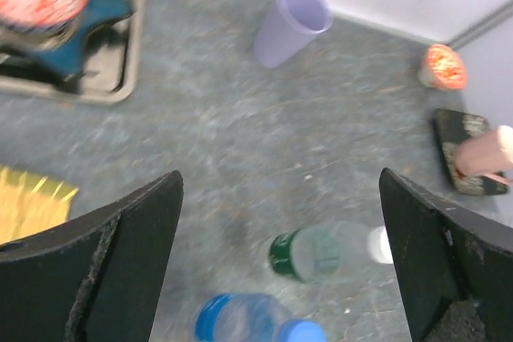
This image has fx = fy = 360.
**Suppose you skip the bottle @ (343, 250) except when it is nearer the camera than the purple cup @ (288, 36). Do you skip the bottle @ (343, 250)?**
no

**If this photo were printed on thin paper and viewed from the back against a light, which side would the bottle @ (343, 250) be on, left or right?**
left

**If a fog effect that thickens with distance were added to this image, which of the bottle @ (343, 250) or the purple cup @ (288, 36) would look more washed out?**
the purple cup

